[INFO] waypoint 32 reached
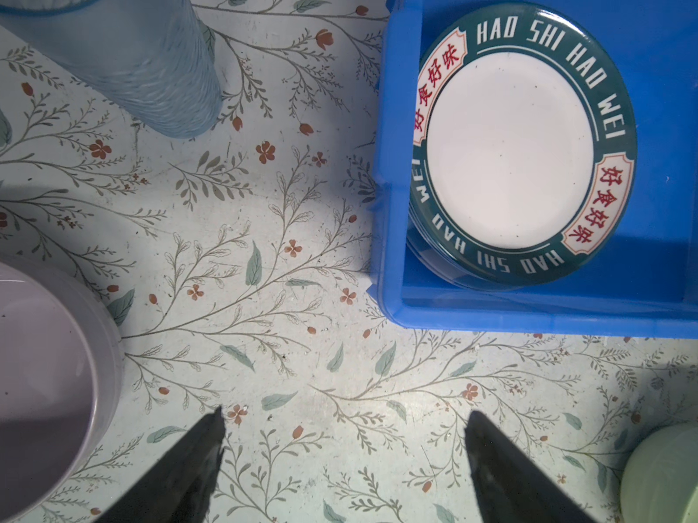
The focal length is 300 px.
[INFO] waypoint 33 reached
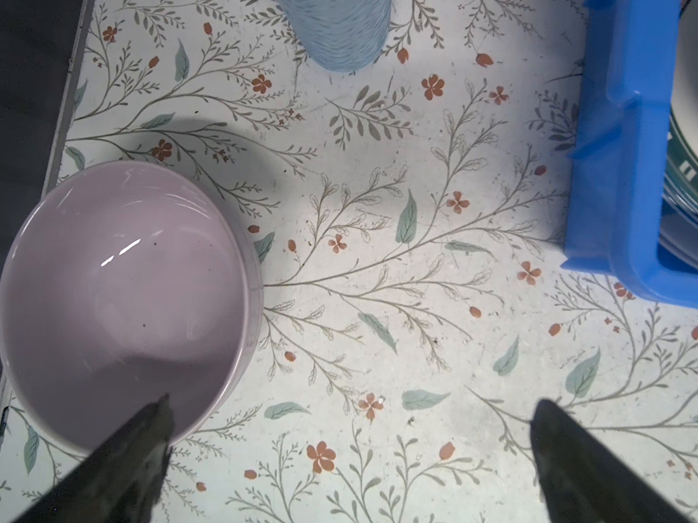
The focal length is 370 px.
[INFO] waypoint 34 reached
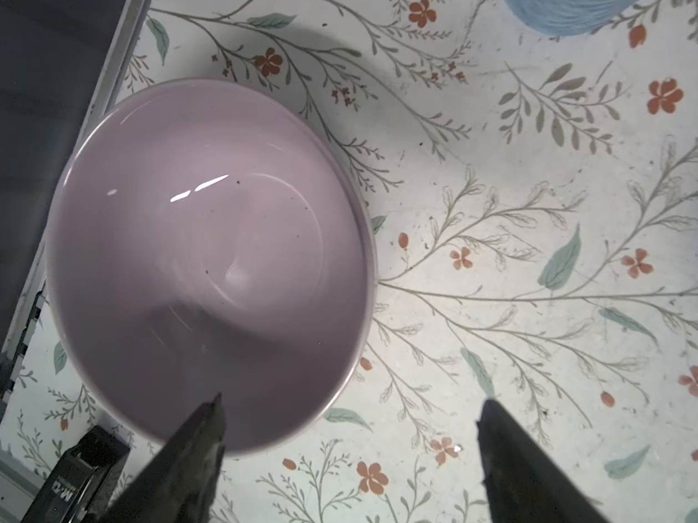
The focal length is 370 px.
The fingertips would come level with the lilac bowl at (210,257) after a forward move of 136 mm.
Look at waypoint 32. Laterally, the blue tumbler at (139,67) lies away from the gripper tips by 96 mm to the left.
